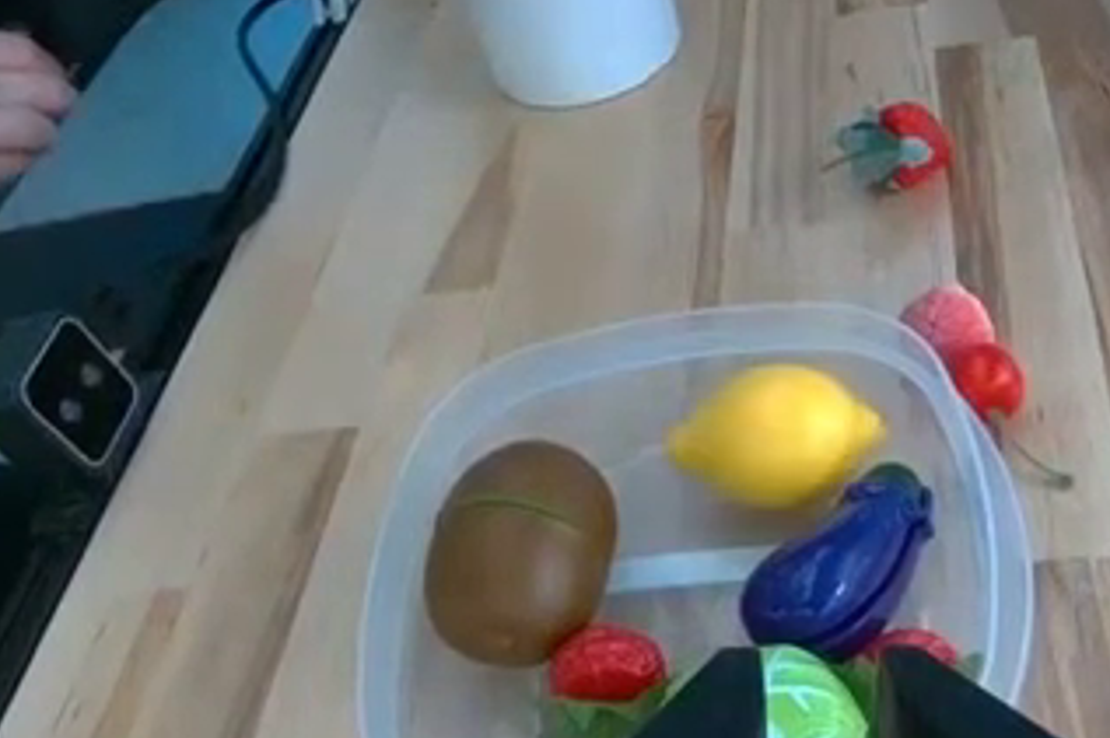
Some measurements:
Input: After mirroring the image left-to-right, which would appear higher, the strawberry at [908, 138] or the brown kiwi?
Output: The strawberry
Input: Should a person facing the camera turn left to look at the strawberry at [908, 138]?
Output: Yes
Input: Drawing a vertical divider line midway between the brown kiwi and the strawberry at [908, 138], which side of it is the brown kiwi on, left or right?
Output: Left
